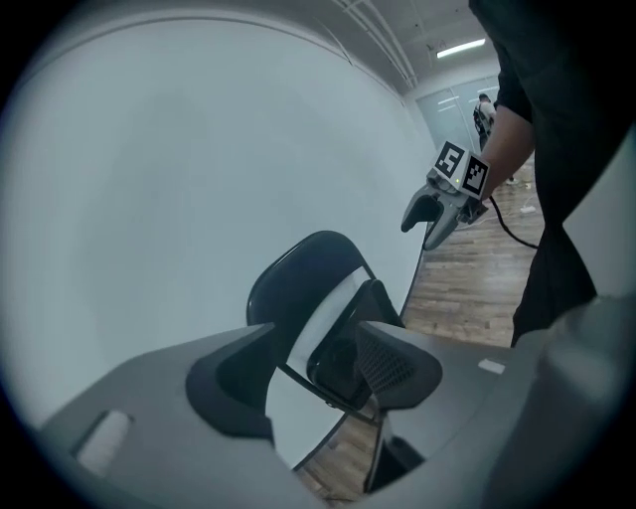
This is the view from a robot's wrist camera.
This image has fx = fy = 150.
The actual distance between point (331,158) and point (285,181) is close to 264 mm.
The camera sees point (285,181) at a depth of 426 mm.
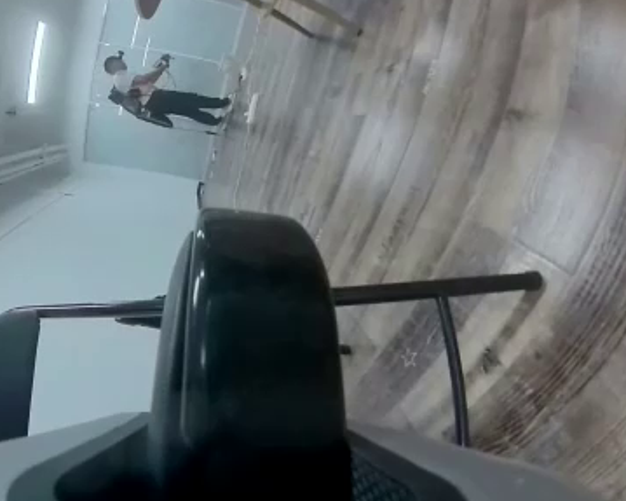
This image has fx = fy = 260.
The actual distance between point (23,222) and point (79,234) is close to 774 mm.
The camera sees point (428,145) at a depth of 572 mm.
